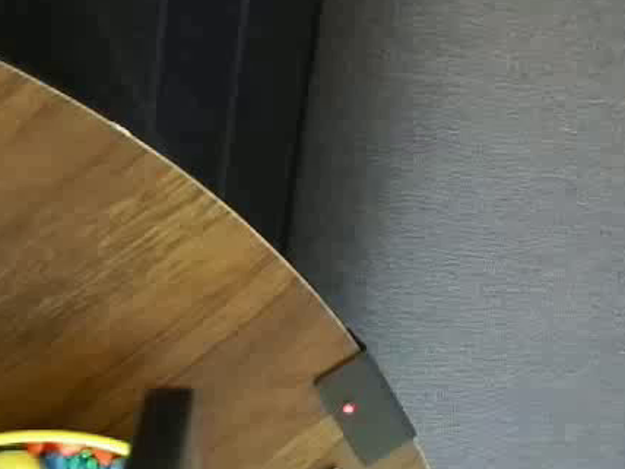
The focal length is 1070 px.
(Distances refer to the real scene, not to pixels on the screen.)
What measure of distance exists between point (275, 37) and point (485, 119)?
43.8cm

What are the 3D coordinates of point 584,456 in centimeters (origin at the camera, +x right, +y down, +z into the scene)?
(34.0, 27.9, 133.4)

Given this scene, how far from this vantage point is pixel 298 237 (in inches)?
55.11

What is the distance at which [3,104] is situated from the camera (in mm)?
386

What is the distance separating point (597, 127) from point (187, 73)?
576 millimetres

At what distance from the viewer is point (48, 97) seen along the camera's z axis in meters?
0.39

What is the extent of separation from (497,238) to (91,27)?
62.1 cm

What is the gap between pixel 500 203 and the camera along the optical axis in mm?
1204

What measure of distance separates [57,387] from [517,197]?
859 mm

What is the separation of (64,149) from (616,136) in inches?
36.49

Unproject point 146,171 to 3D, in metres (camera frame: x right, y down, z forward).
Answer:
(-0.063, -0.023, 0.407)

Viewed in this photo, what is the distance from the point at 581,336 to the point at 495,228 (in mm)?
184

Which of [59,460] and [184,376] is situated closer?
[59,460]

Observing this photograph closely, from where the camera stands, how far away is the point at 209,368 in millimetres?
436

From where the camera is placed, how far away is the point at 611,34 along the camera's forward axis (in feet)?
3.89

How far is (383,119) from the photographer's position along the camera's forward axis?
1208mm

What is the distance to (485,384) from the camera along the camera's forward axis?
1.27 m

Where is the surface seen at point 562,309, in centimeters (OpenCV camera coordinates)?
(29.2, 8.8, 125.9)

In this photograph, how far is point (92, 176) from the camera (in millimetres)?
401
